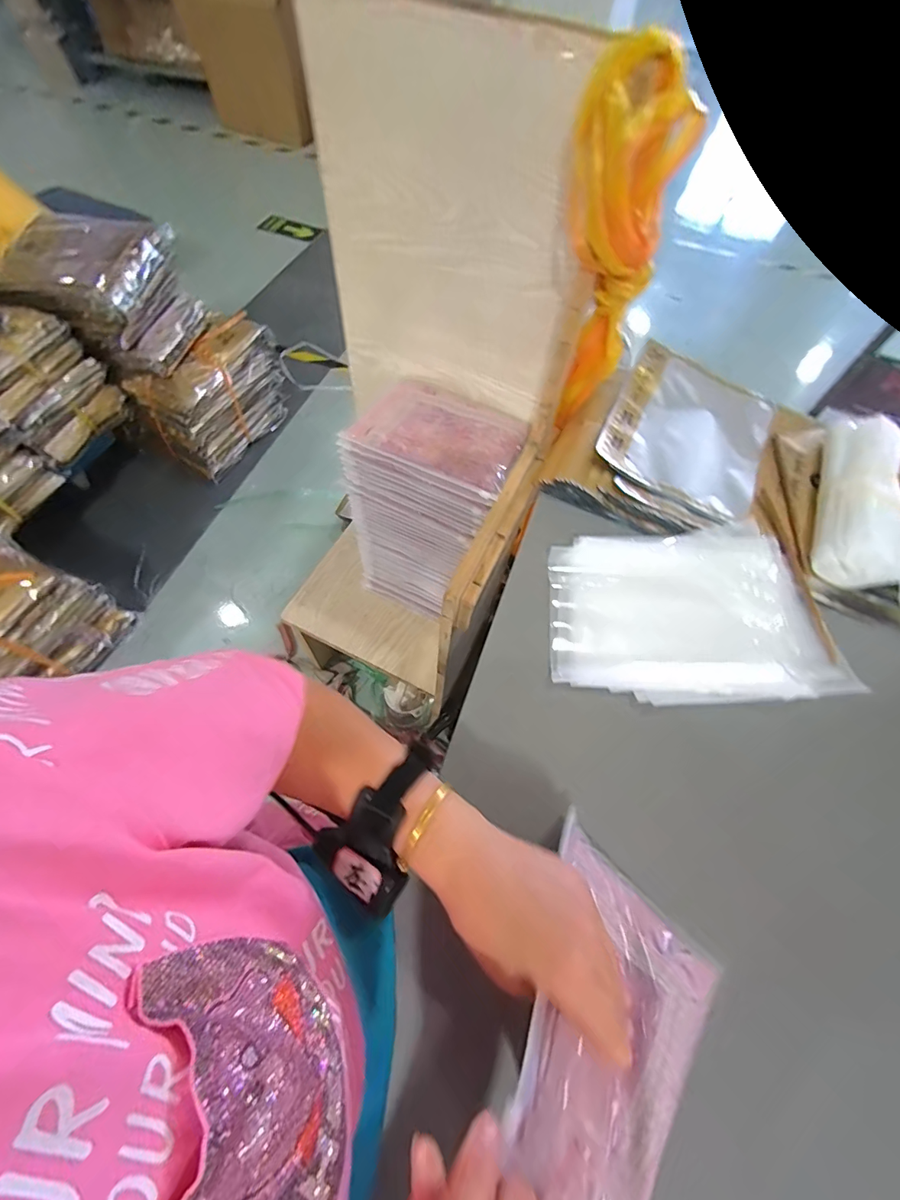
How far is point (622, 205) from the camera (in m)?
0.412
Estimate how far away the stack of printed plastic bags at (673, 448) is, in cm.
59.7
